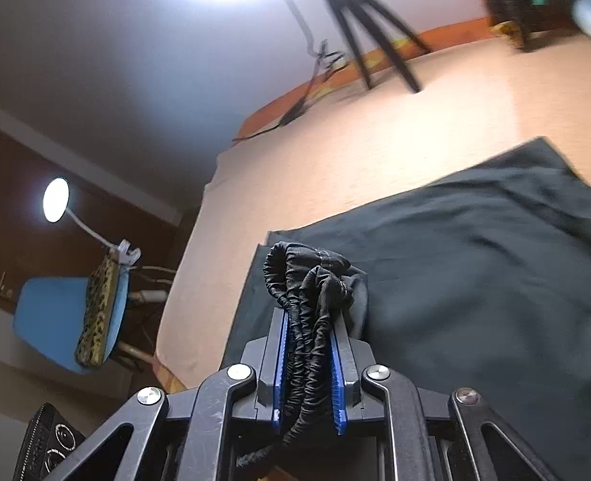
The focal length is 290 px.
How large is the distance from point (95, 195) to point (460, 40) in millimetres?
1641

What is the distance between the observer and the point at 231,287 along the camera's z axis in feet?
1.22

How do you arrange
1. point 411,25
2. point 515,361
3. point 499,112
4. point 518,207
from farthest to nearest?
1. point 411,25
2. point 499,112
3. point 518,207
4. point 515,361

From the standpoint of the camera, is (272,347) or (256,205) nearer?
(272,347)

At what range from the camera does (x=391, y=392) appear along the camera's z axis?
0.07 m

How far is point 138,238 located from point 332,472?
1.61 m

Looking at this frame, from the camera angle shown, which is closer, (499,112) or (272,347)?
(272,347)

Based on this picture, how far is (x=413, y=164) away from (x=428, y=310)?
0.454 feet

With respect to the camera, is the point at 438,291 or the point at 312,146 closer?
the point at 438,291

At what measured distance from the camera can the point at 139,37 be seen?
446 millimetres

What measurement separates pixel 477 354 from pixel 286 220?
10.11 inches

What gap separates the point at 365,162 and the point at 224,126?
0.56 m

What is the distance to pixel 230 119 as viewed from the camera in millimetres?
705

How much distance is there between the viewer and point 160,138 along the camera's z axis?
886 mm

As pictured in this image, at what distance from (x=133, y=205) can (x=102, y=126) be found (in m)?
0.67

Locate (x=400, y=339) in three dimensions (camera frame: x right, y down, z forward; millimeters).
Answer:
(72, 69, 187)

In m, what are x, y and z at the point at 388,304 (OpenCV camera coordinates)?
(0.068, 0.047, 0.207)

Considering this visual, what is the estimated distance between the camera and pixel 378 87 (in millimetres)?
339

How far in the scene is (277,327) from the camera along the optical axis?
0.10 metres

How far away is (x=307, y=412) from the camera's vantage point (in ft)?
0.29

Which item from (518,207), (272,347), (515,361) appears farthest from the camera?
(518,207)

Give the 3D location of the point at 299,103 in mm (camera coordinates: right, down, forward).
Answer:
(6, -230, 457)

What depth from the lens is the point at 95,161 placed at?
4.024 feet
